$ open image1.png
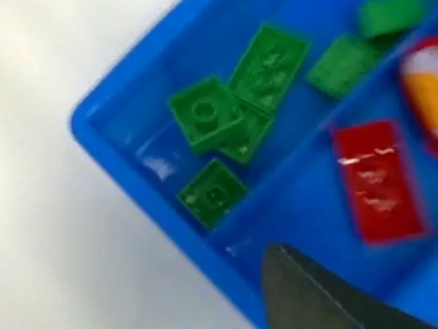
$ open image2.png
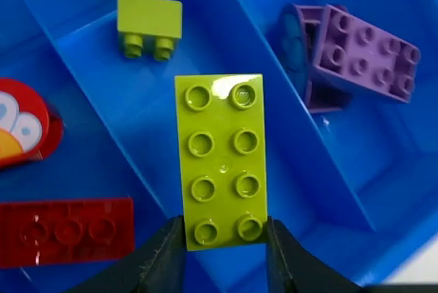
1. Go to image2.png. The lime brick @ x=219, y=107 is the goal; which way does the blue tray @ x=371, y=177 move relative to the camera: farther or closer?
closer
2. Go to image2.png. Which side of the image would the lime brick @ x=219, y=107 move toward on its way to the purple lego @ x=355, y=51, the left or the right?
right
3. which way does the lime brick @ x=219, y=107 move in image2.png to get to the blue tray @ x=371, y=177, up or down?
down
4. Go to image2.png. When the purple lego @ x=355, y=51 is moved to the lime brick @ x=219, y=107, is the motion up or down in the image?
down
